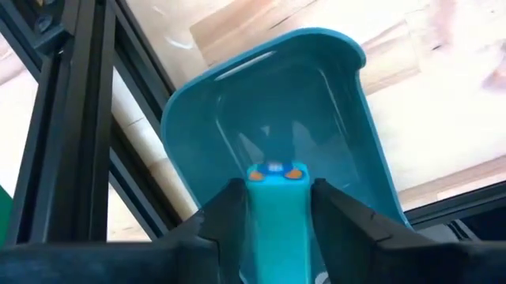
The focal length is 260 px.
Please tell me the depth of the teal bin at (x=273, y=107) as seen from the camera. (Unit: meters) 0.18 metres.
Is the robot's tool lined up with the teal bin at (x=273, y=107), allowing 0.0089 metres of error? No.
